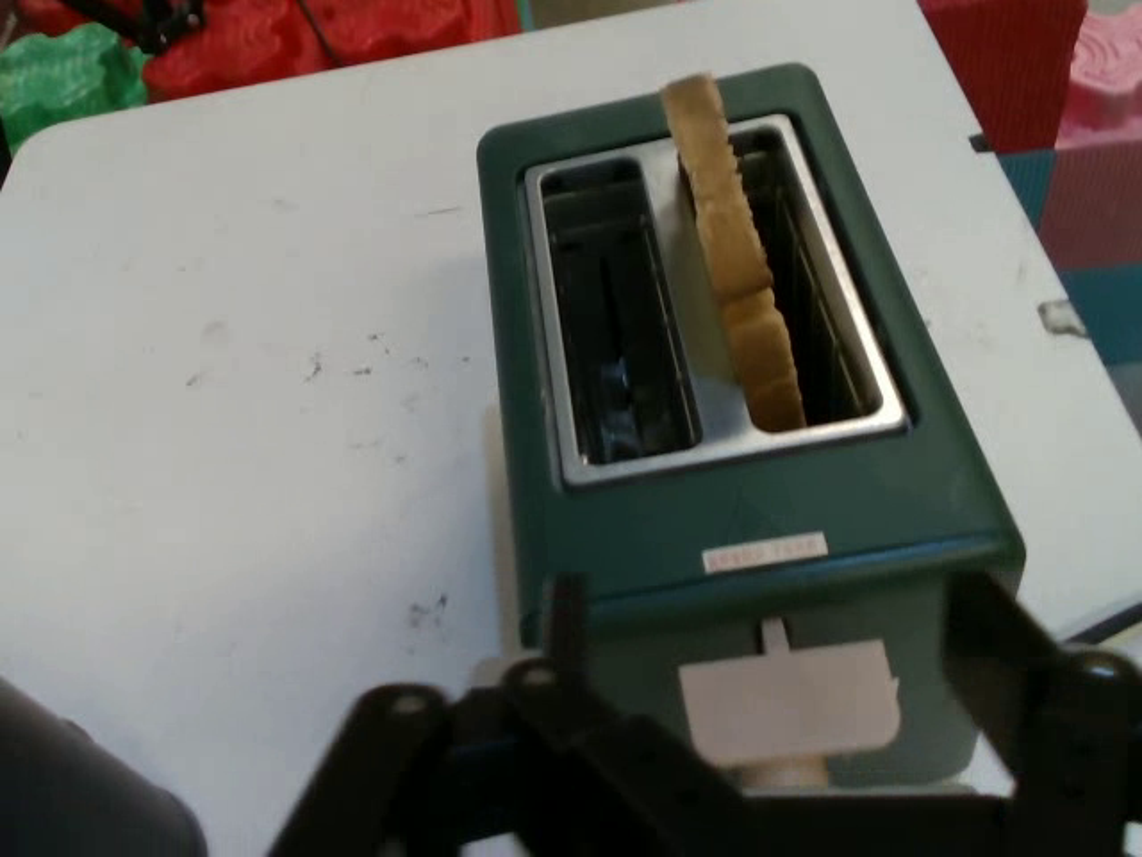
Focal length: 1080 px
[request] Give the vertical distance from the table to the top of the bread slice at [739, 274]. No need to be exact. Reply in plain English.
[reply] Measured up from the table, the highest point of the bread slice at [739, 274] is at 0.22 m.
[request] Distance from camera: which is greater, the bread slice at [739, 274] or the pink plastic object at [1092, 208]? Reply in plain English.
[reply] Comparing the bread slice at [739, 274] with the pink plastic object at [1092, 208], the object at greater depth is the pink plastic object.
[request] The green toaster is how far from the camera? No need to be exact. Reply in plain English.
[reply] Measured from the camera, the green toaster is 0.30 m away.
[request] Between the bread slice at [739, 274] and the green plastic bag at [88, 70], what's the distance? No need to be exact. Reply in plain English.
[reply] Measured in 3D, the distance from the bread slice at [739, 274] to the green plastic bag at [88, 70] is 0.85 m.
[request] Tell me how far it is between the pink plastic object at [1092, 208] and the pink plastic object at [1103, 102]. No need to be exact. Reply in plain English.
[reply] The distance of the pink plastic object at [1092, 208] from the pink plastic object at [1103, 102] is about 0.10 m.
